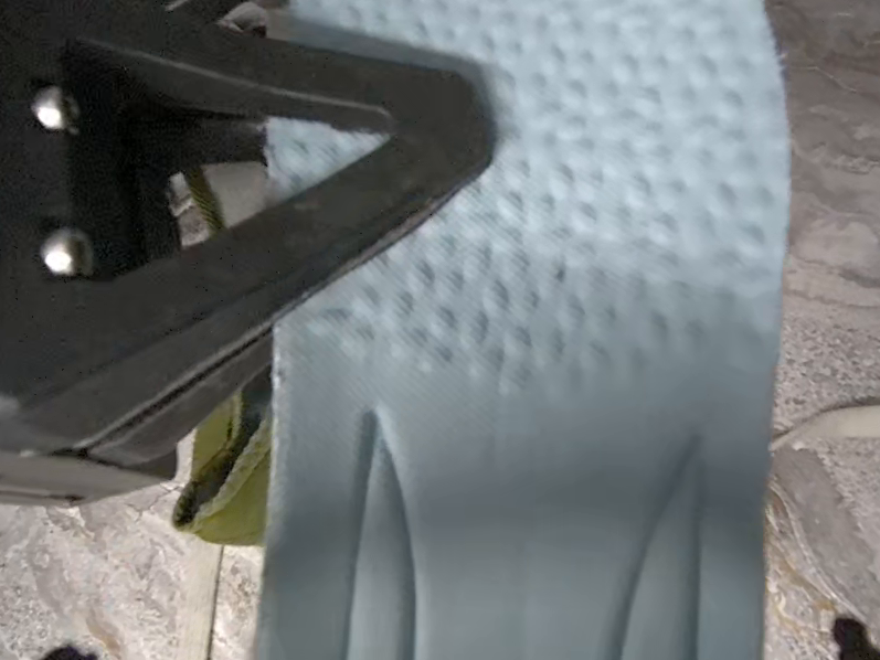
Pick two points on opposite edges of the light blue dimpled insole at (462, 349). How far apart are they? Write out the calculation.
Actual span ≈ 7.7 cm
Edges: (276, 342), (775, 363)
Span in pixels = sqrt((775 - 276)^2 + (363 - 342)^2) = 499 px
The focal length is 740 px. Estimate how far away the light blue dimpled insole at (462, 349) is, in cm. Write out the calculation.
Distance = focal length * actual span / span in pixels = 740 * 7.7 / 499 = 11.4 cm
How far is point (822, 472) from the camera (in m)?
0.234
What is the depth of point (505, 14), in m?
0.126
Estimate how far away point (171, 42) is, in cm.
11.6
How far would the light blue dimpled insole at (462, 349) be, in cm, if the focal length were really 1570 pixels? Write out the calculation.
Distance = focal length * actual span / span in pixels = 1570 * 7.7 / 499 = 24.2 cm
